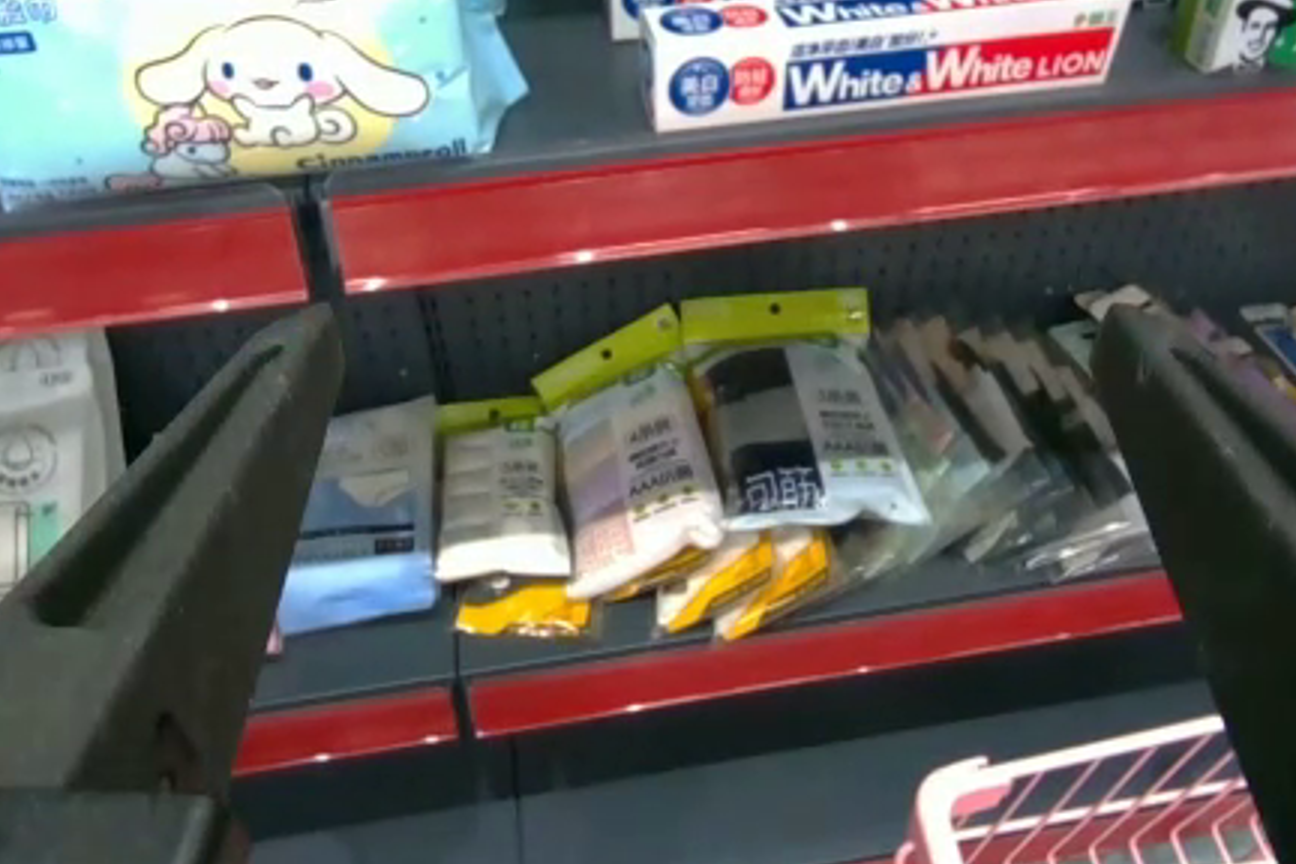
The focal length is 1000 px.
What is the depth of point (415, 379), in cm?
83.2
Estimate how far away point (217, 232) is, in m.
0.40
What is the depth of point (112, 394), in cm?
73.6
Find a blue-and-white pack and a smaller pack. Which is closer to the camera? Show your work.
Blue-and-white pack: pixel (202, 28), depth ≈ 35.3 cm
Smaller pack: pixel (808, 460), depth ≈ 68.0 cm
Compare the depths: 35.3 < 68.0
Answer: blue-and-white pack
